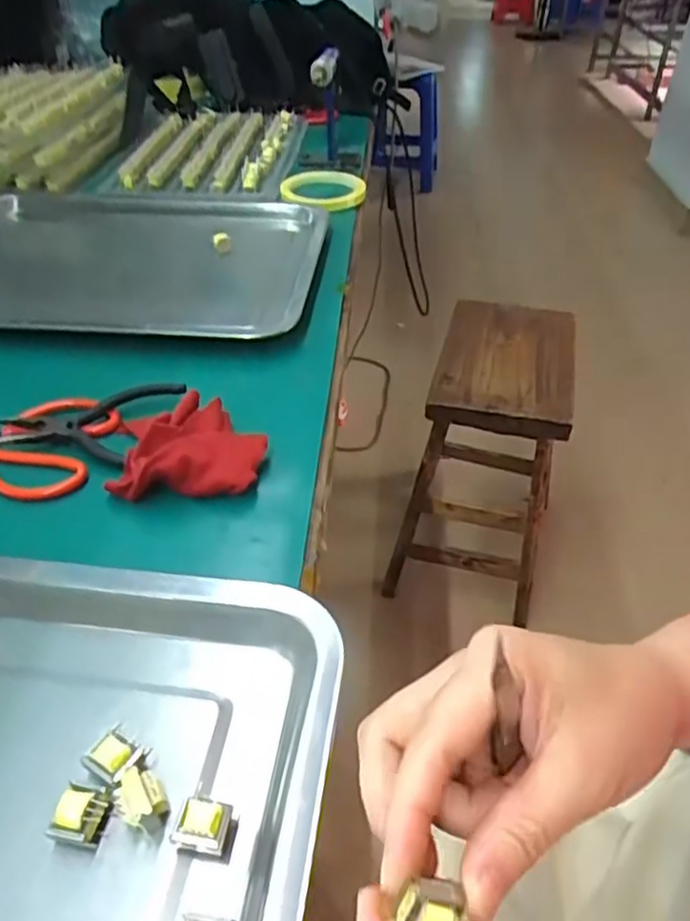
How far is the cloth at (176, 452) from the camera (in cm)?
41.6
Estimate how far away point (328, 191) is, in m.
0.76
